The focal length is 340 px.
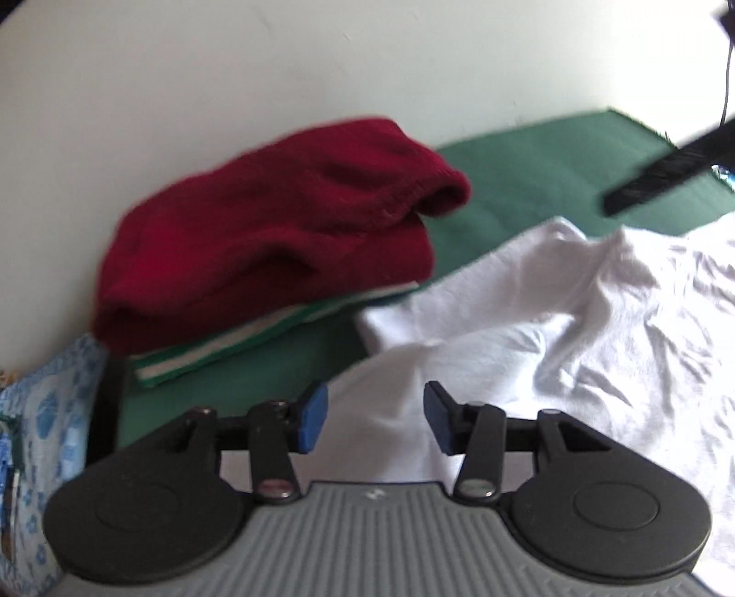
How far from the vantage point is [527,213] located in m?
0.295

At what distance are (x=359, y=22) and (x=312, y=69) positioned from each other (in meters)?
0.082

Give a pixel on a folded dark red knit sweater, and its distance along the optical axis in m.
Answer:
(275,229), 0.228 m

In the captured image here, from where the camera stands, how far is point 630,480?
0.171 ft

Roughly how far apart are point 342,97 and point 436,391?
373mm

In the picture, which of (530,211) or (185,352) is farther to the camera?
(530,211)

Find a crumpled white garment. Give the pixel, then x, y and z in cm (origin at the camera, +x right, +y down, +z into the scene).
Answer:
[573,312], at (13.1, 0.3, 20.7)

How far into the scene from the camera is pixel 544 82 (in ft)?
1.253

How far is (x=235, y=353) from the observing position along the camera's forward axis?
0.886 ft

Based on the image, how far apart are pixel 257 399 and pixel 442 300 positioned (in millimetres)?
153

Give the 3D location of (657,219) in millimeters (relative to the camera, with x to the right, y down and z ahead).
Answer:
(278, -89, 252)

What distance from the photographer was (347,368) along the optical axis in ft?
0.783

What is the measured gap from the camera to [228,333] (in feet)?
0.818

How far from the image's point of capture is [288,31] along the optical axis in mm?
281

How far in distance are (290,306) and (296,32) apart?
31.3 cm

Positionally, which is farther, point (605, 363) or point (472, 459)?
point (605, 363)

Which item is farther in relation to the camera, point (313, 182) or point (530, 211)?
point (530, 211)

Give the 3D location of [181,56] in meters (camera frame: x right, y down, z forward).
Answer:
(-0.224, -0.283, 0.257)

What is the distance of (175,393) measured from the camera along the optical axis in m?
0.257

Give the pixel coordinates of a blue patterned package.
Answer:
[46, 413]

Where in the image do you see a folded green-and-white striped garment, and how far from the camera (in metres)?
[257, 335], 0.256 metres
